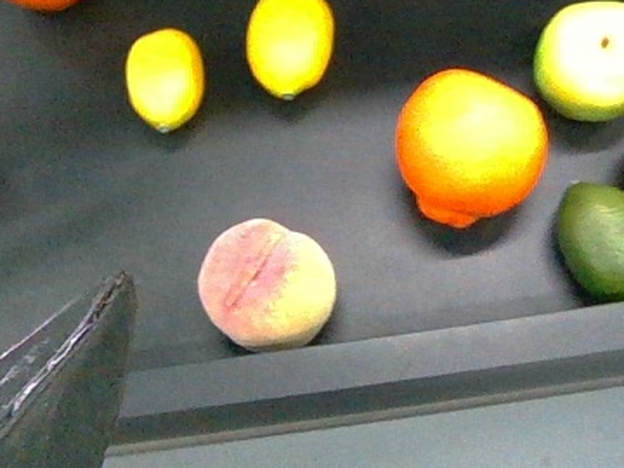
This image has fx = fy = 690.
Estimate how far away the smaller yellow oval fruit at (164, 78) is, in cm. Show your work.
True size ≈ 8.0 cm
Edges: (164, 28), (164, 130)
Apparent size = 130 - 28 = 102 px
Distance from the camera = focal length × true size / apparent size = 690 × 8.0 / 102 = 54.1 cm
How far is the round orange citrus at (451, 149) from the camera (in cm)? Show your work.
True size ≈ 9.6 cm
Edges: (399, 169), (542, 115)
Apparent size = √((542 - 399)² + (169 - 115)²) = 153 px
Distance from the camera = focal length × true size / apparent size = 690 × 9.6 / 153 = 43.3 cm
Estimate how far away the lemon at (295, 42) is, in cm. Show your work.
True size ≈ 6.3 cm
Edges: (247, 42), (331, 42)
Apparent size = 331 - 247 = 84 px
Distance from the camera = focal length × true size / apparent size = 690 × 6.3 / 84 = 51.8 cm
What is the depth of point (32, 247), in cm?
49.0
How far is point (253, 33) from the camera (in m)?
0.513
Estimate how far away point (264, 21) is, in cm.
50.9
